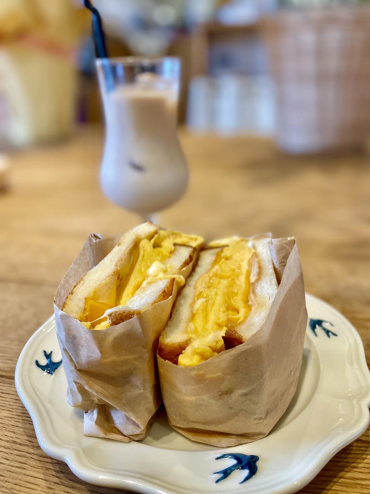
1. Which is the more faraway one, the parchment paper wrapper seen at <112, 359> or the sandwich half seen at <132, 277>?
the sandwich half
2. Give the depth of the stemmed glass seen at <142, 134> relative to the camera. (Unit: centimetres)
56.0 centimetres
